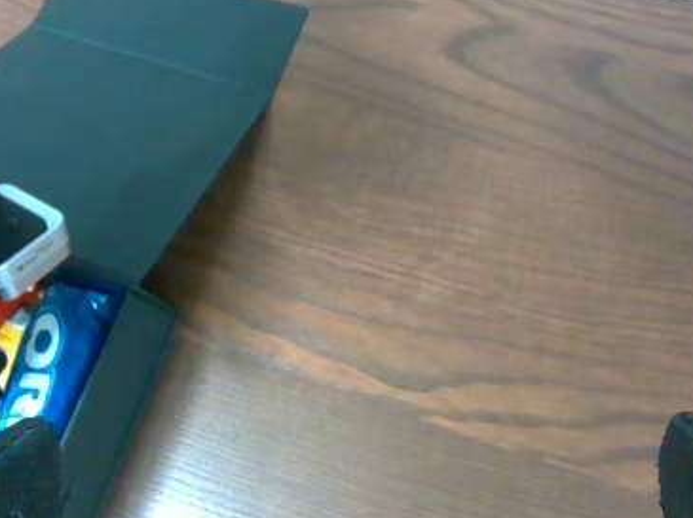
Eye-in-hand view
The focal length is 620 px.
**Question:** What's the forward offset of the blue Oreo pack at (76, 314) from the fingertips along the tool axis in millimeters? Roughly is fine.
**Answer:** 213

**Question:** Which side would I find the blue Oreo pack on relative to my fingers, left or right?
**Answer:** left

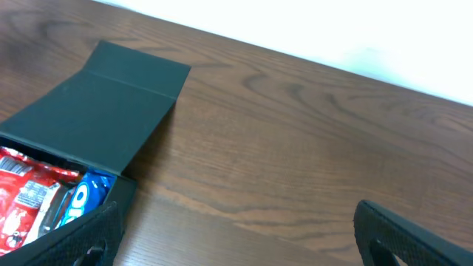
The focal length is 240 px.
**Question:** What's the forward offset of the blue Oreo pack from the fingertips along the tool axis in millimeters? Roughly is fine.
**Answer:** 187

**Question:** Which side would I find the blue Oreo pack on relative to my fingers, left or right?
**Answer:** left

